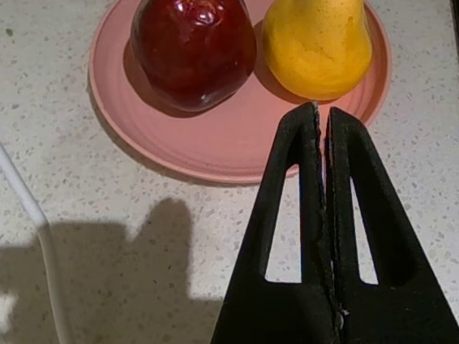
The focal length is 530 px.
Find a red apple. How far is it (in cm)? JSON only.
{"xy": [192, 38], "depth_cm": 25.9}
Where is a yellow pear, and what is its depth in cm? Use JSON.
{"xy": [315, 22], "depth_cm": 27.4}
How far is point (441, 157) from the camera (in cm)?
31.8
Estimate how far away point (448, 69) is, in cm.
35.5
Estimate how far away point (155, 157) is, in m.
0.282
